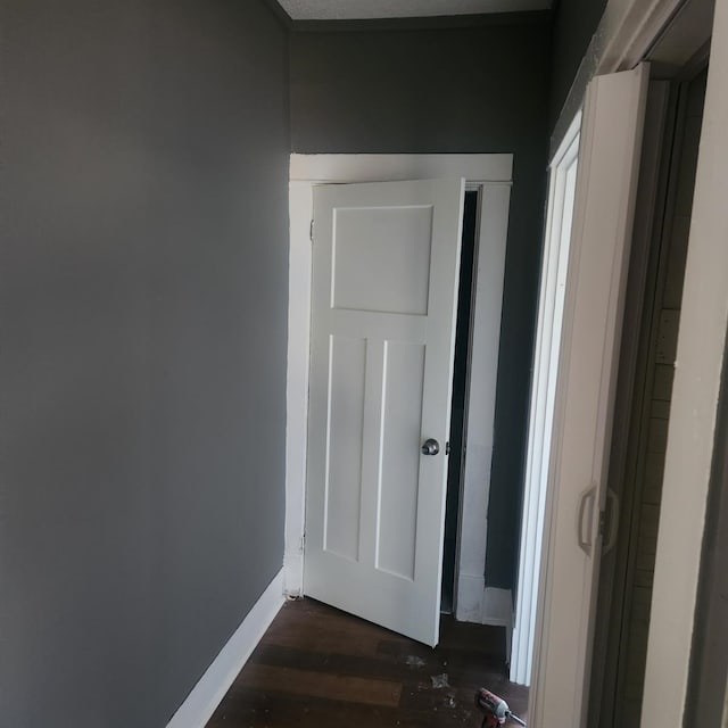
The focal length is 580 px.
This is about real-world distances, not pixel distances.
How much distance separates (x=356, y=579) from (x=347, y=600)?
0.40ft

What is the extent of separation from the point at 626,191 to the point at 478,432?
5.05ft

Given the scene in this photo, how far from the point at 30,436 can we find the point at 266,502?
59.7 inches

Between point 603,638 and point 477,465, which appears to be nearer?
point 603,638

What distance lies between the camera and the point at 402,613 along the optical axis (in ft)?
8.46

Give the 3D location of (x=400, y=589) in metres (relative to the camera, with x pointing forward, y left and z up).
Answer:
(2.58, -0.16, -1.01)

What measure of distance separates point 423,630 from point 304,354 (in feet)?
4.39

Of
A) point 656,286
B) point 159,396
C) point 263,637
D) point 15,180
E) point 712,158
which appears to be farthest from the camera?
point 263,637

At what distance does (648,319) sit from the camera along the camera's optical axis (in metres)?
1.33

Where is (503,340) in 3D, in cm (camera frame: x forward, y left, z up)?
(256, -62, 10)

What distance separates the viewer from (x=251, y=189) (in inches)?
88.2

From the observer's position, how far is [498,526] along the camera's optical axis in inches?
105

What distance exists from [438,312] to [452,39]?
3.85 ft

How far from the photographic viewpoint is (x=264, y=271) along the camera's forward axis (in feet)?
7.90

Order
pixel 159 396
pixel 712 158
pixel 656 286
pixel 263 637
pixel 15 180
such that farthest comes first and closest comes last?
pixel 263 637 > pixel 159 396 > pixel 656 286 > pixel 15 180 > pixel 712 158

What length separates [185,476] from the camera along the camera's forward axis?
183 cm

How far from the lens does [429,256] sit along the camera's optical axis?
2.39m

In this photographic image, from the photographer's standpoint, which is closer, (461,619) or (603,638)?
(603,638)

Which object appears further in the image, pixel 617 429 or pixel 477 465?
pixel 477 465

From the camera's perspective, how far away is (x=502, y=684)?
7.50ft

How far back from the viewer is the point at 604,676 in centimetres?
142

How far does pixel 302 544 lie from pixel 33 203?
83.3 inches

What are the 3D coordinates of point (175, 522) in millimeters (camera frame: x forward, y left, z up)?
(1776, 578, -487)
